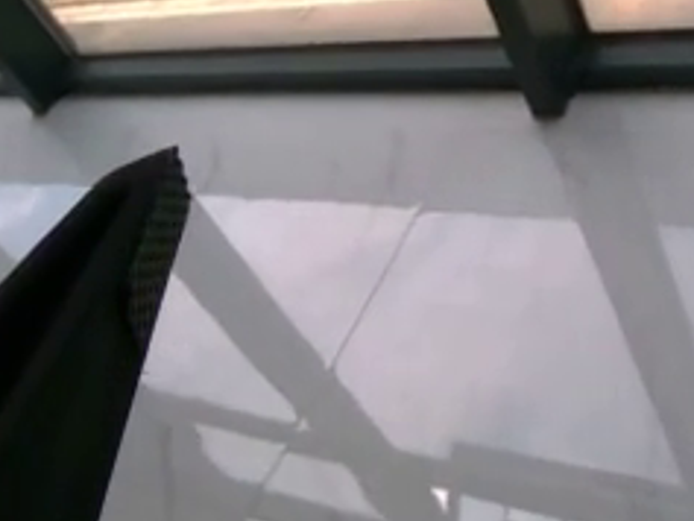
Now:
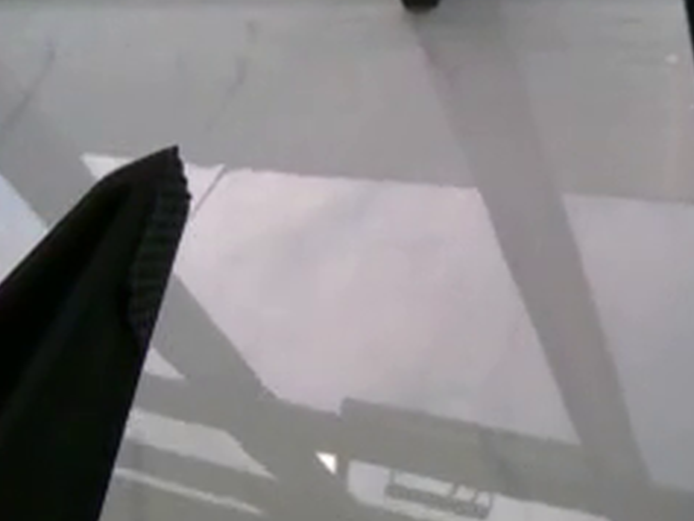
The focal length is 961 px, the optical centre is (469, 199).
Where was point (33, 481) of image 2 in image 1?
on the gripper
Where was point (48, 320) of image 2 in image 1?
on the gripper
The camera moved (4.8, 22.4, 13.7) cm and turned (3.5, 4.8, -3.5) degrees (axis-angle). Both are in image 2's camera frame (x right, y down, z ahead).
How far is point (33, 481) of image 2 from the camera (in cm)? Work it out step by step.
In image 1: it moves with the camera, so can't triangulate
Estimated depth: about 16.7 cm
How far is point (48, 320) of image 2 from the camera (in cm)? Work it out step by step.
In image 1: it moves with the camera, so can't triangulate
Estimated depth: about 18.7 cm
